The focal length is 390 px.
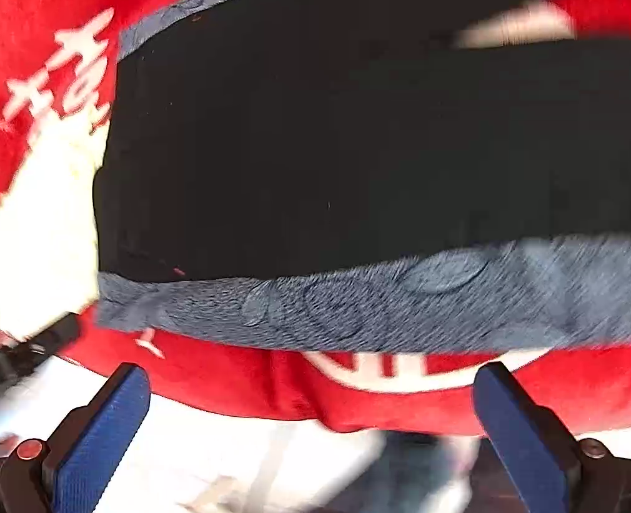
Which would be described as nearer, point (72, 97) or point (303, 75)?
point (303, 75)

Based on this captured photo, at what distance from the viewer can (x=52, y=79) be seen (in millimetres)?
521

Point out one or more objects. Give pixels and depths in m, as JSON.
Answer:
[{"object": "pants", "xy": [383, 153], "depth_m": 0.212}]

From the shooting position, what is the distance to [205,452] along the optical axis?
1.044 meters

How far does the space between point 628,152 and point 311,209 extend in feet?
0.622

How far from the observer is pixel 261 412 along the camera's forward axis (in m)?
0.334

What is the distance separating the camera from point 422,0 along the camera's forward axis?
8.16 inches

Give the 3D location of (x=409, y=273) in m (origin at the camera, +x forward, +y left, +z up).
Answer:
(0.207, -0.052, -0.010)

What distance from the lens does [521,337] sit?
19.0 centimetres

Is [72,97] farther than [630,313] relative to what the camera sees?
Yes

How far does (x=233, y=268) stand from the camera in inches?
10.65

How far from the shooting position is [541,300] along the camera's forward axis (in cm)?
17.9

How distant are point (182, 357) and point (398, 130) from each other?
0.284m

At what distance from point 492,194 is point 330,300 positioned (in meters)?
0.112

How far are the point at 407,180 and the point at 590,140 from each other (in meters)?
0.106

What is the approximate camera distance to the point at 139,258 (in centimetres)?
33.0

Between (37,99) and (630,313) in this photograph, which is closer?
(630,313)

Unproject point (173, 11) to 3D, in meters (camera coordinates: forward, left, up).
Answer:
(0.348, 0.159, 0.276)
